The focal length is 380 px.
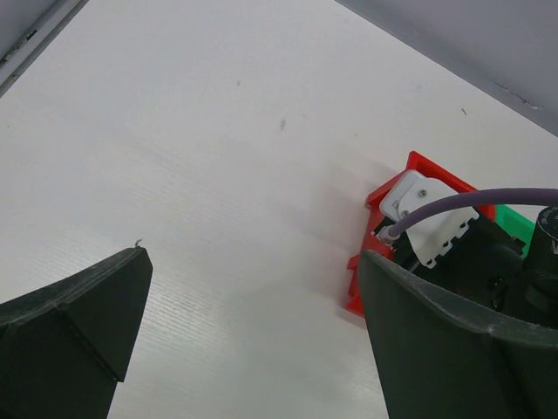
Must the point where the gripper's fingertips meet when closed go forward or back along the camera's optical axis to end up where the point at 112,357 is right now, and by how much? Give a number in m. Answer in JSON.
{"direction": "back", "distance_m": 0.036}

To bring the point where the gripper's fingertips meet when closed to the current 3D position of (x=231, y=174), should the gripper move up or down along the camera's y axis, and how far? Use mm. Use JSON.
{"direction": "up", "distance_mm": 56}

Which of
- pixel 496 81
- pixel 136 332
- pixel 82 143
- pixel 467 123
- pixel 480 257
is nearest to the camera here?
pixel 136 332

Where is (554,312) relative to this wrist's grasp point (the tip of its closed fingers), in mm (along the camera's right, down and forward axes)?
(180, 45, 87)

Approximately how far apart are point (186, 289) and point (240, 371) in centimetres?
8.9

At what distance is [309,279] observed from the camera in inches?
15.72

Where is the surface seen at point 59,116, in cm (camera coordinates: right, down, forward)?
(-21.6, -9.1, 36.2)

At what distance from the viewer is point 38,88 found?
14.32 inches

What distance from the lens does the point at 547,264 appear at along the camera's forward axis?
0.232m

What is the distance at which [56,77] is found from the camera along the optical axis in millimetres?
375

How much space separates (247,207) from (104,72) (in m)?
0.211

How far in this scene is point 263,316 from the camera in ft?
1.204

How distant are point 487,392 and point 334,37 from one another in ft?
1.865

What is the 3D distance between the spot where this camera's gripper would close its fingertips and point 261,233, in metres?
0.249

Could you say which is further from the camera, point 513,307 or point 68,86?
point 68,86

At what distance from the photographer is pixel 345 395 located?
0.369m

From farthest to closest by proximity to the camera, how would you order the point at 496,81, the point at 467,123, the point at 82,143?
the point at 496,81, the point at 467,123, the point at 82,143

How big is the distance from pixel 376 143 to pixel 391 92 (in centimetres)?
10.2

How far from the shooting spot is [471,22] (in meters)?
0.593

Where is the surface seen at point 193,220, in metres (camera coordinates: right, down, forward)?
(-0.086, 0.011, 0.376)

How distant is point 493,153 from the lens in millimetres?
595

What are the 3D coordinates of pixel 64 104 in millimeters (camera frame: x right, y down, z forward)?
(-214, -105, 368)

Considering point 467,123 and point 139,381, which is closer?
point 139,381

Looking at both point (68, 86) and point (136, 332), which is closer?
point (136, 332)

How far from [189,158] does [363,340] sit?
26.4 cm

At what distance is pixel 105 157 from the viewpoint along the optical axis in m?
0.364

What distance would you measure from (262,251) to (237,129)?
14.5 centimetres
